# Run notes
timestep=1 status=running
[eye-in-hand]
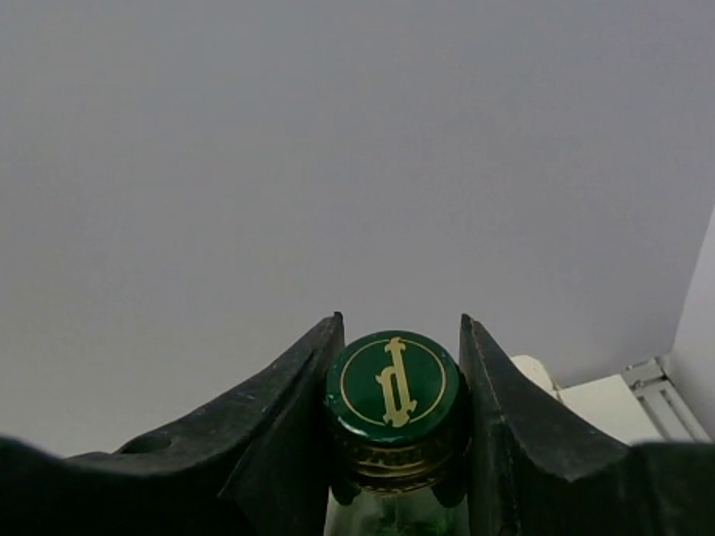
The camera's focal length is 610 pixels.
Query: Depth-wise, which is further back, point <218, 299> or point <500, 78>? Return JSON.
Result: {"result": "point <218, 299>"}
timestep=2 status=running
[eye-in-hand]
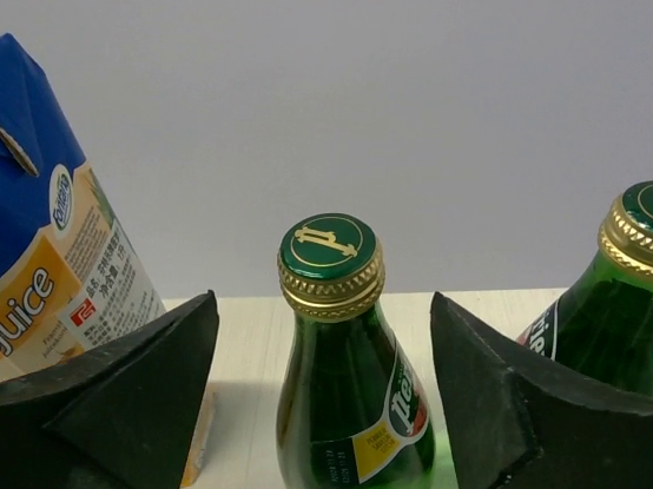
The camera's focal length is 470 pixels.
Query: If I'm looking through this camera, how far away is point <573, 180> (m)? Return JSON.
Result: {"result_m": 0.500}
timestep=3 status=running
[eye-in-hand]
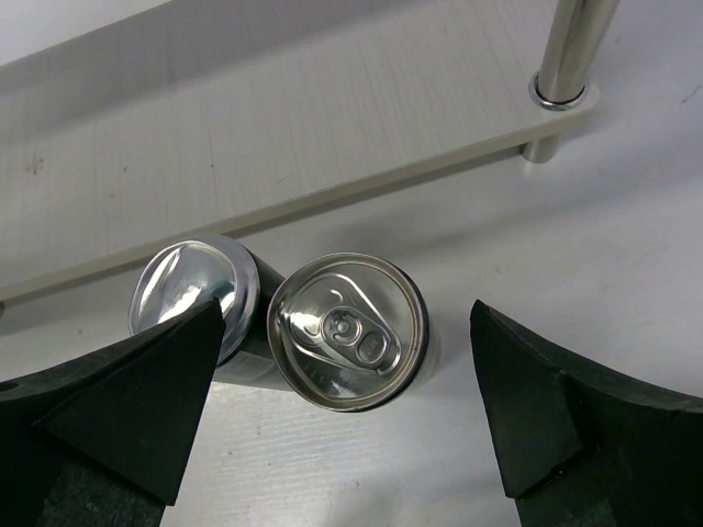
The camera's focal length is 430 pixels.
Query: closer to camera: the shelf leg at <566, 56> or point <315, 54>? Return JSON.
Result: {"result": "shelf leg at <566, 56>"}
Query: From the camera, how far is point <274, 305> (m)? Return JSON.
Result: {"result_m": 0.153}
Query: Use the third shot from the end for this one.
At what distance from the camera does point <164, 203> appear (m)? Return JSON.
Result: {"result_m": 0.465}
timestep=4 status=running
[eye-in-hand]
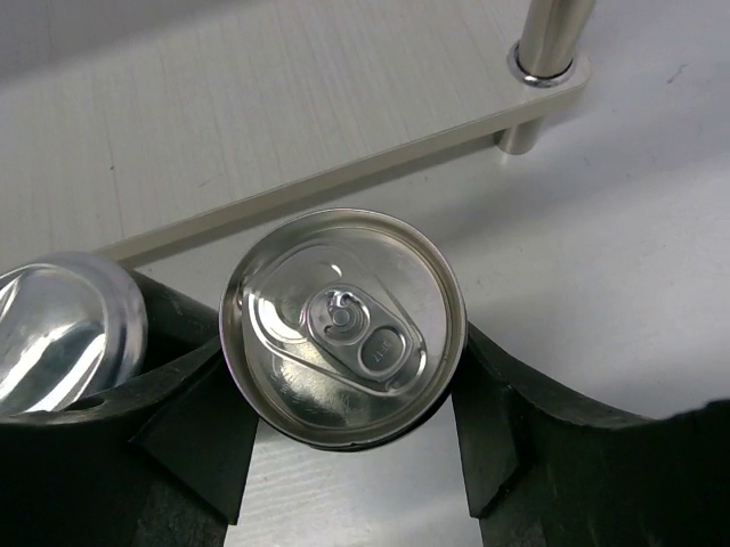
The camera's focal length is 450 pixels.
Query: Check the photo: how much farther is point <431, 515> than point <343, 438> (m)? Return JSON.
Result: {"result_m": 0.124}
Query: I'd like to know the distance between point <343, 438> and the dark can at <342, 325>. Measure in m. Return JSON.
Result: {"result_m": 0.025}
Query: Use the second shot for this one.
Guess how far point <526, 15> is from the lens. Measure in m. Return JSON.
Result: {"result_m": 0.389}
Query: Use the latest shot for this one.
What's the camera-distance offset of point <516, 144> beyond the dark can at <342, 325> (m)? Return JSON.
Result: {"result_m": 0.155}
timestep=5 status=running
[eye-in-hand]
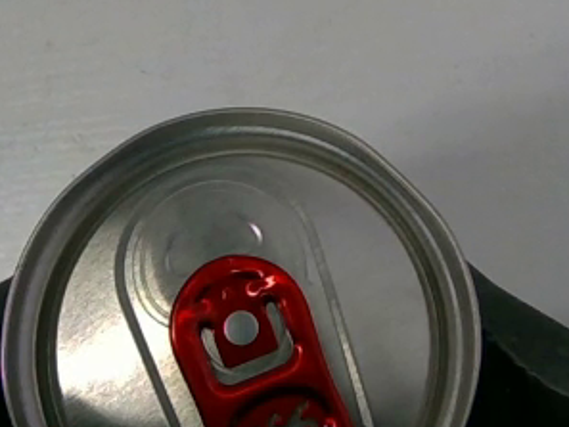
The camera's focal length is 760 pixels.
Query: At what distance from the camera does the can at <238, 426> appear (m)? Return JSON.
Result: {"result_m": 0.081}
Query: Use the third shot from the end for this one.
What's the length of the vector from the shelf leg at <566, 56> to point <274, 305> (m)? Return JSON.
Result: {"result_m": 0.184}
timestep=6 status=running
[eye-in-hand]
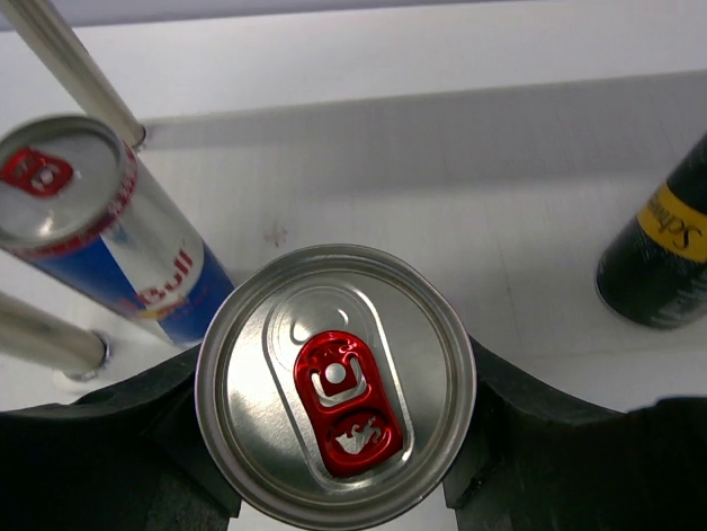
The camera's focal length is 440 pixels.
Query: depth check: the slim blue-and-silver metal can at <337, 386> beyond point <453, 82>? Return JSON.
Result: {"result": false}
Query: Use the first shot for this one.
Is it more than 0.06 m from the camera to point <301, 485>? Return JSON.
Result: {"result": true}
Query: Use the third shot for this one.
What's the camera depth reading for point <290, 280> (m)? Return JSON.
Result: {"result_m": 0.154}
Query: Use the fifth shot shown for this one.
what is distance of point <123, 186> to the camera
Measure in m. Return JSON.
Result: {"result_m": 0.089}
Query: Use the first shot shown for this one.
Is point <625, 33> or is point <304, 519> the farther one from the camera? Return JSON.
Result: {"result": "point <625, 33>"}
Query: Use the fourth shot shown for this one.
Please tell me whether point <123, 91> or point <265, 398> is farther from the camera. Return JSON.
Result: {"result": "point <123, 91>"}
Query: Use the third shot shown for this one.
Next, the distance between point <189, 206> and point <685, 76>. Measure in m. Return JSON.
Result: {"result_m": 0.346}
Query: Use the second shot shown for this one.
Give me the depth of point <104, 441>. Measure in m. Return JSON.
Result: {"result_m": 0.082}
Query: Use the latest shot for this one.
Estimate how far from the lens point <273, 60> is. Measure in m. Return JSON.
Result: {"result_m": 0.432}
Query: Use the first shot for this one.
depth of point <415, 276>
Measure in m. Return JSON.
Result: {"result_m": 0.558}
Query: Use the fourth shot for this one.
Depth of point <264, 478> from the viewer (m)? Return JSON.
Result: {"result_m": 0.234}
